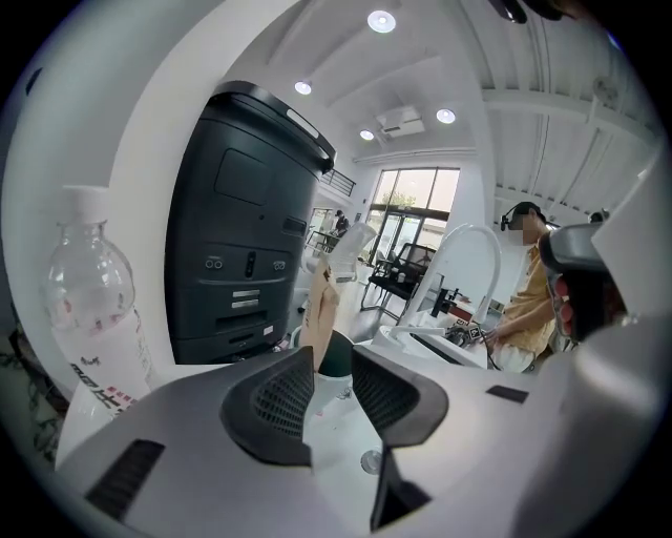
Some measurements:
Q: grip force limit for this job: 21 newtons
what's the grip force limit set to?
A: 21 newtons
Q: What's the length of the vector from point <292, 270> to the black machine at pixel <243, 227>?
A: About 27.8 cm, straight-line.
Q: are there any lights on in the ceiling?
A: yes, several round ones
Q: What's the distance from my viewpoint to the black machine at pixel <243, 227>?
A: That's 40.6 cm.
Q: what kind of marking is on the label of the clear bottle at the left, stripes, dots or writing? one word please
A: writing
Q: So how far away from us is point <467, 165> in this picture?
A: Roughly 339.4 cm from the viewpoint.
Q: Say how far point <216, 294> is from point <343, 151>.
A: Roughly 683.2 cm in a straight line.
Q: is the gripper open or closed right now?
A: the gripper is open, with a gap between its two jaws.
